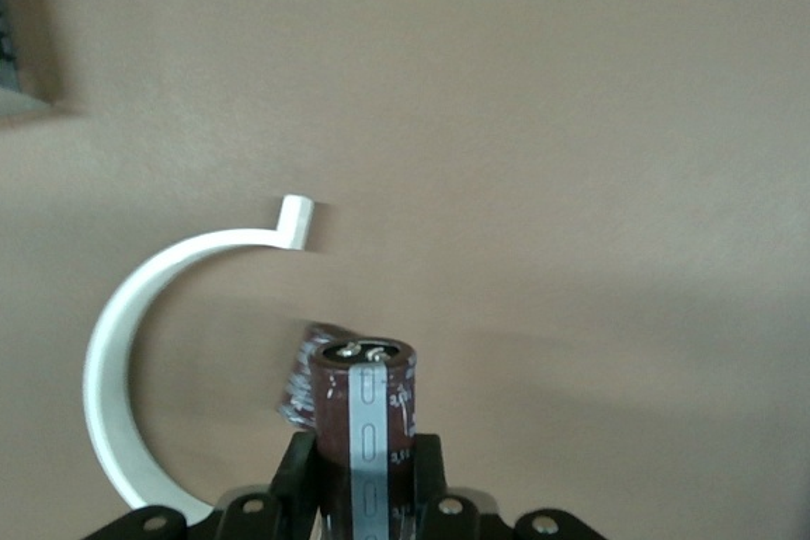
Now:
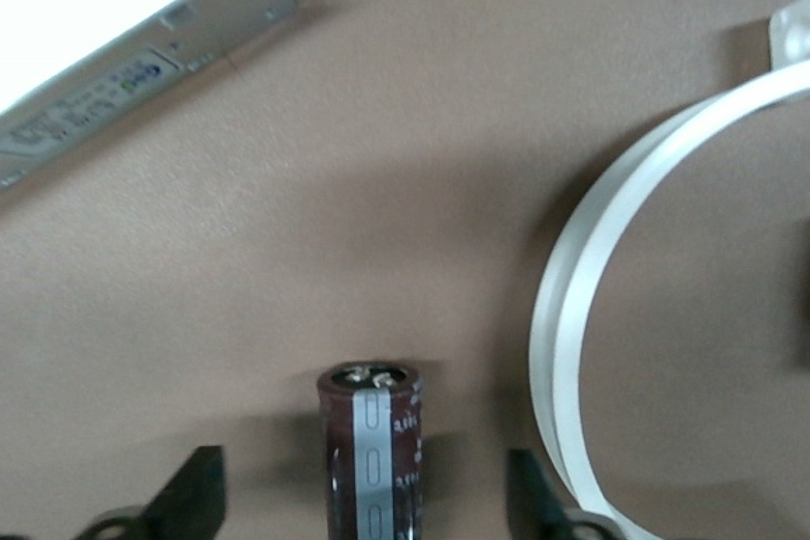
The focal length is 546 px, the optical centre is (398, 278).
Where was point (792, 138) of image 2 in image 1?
[299, 270]
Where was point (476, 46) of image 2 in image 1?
[140, 158]
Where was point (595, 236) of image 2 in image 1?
[134, 279]
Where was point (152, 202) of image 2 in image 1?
out of view
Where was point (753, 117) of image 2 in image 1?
[280, 251]
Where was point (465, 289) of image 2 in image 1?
[96, 286]
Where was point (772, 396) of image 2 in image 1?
[253, 415]
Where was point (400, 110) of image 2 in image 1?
[91, 177]
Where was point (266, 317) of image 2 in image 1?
out of view
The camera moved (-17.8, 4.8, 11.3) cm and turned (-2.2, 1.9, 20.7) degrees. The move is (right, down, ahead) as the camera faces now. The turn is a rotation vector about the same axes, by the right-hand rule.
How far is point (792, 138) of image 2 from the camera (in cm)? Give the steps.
Same point in image 1: (299, 270)
Lens distortion: small
Corrected for the turn = (299, 270) rotated by (2.2, -1.9, -20.7) degrees = (280, 288)
Disparity in x = 280 - 792 = -512 px
Pixels from centre = 280 - 398 = -118 px
Depth = (focal length * move right - pixels from centre * move ahead) / disparity = (546 * (-17.8) - (-118) * 11.3) / (-512) = (-9718.8 - (-1333.4)) / (-512) = -8385.4 / (-512) = 16.4 cm
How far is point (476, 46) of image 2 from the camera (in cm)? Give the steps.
Same point in image 1: (140, 158)
Lens distortion: small
Corrected for the turn = (140, 158) rotated by (2.2, -1.9, -20.7) degrees = (86, 239)
Disparity in x = 86 - 476 = -390 px
Pixels from centre = 86 - 398 = -312 px
Depth = (focal length * move right - pixels from centre * move ahead) / disparity = (546 * (-17.8) - (-312) * 11.3) / (-390) = (-9718.8 - (-3525.6)) / (-390) = -6193.2 / (-390) = 15.9 cm
